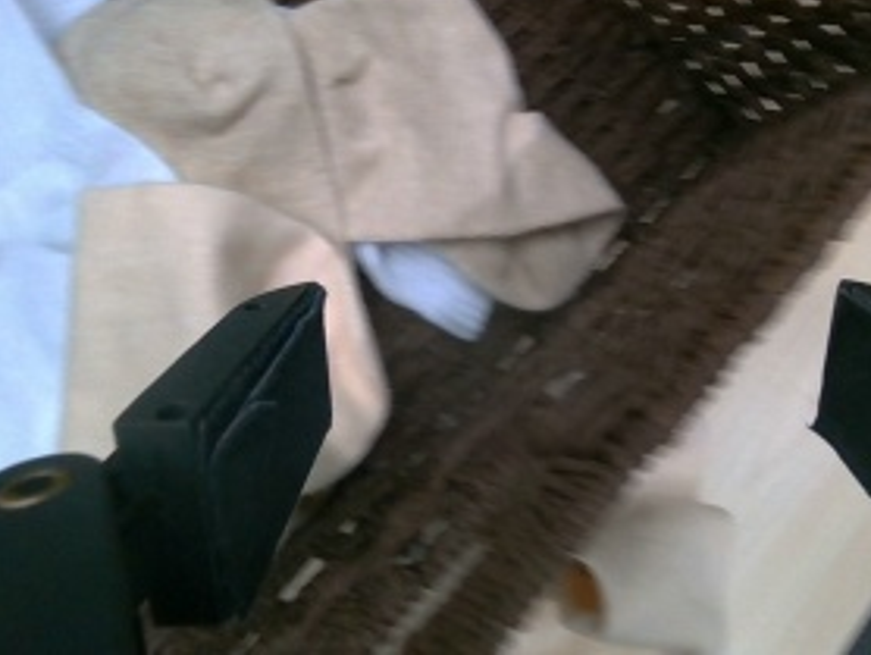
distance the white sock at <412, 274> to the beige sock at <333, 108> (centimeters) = 6
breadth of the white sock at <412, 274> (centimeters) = 2
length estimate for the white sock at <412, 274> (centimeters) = 5
